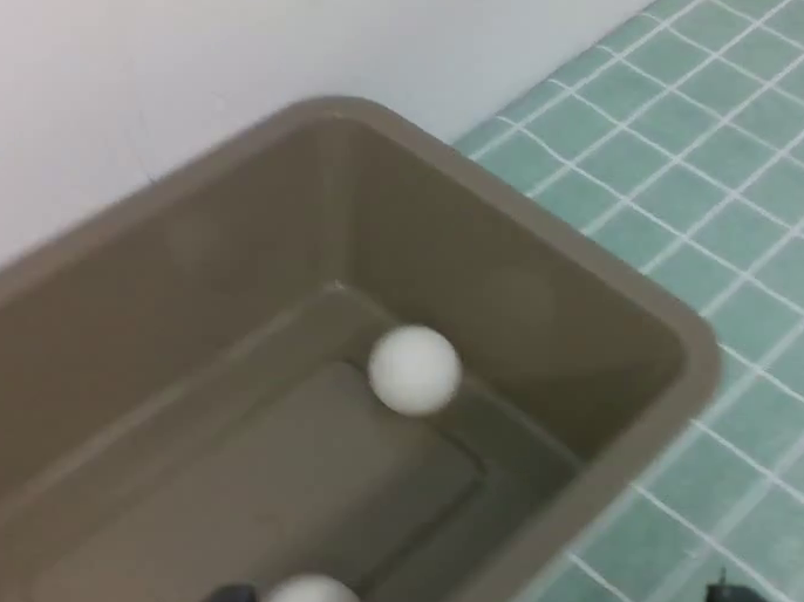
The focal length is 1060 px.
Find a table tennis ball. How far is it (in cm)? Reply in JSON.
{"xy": [415, 362], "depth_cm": 45.2}
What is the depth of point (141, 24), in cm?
37.9
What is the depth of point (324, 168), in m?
0.474
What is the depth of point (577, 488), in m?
0.356
